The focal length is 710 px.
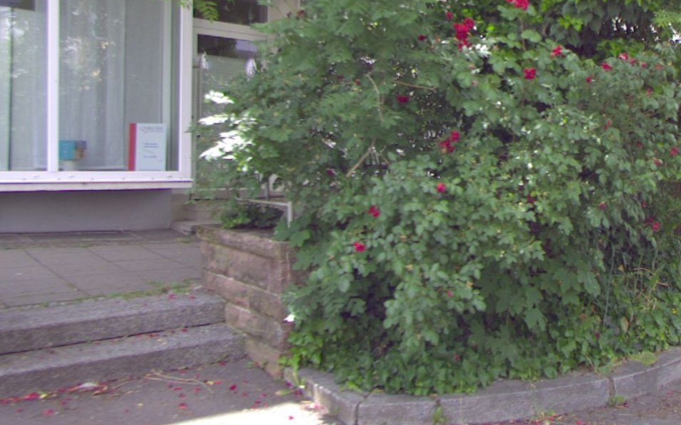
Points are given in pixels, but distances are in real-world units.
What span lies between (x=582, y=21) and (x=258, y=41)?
6.85 ft

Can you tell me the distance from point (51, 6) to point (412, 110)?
4069mm

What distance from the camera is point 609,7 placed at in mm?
4312

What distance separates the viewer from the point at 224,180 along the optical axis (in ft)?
15.4

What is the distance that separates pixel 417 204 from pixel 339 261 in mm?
1099

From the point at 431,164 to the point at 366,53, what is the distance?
1.02 metres

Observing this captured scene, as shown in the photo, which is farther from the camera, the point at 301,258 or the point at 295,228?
the point at 295,228

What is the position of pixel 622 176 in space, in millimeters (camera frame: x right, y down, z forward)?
(1490, -178, 3617)

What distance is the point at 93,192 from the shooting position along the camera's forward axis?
7.78m

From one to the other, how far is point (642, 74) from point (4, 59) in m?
6.04

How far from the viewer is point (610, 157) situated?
3.54m

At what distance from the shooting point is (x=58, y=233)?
7.55 m

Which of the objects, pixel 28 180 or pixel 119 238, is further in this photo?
pixel 119 238

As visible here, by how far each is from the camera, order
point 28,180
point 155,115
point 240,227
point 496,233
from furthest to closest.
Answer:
point 155,115
point 28,180
point 240,227
point 496,233

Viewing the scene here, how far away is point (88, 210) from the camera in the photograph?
7791 millimetres

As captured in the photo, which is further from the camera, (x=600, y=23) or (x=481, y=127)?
(x=600, y=23)

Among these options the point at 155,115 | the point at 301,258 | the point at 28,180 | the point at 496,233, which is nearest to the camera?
the point at 496,233

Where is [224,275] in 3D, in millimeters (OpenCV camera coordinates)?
(-801, 422, 5140)

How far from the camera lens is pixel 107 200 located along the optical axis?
791 centimetres

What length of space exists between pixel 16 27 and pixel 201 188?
3.47 m

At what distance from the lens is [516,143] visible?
12.7 ft

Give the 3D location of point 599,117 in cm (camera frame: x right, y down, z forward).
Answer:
(137, -48, 361)

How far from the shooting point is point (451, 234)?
362 centimetres
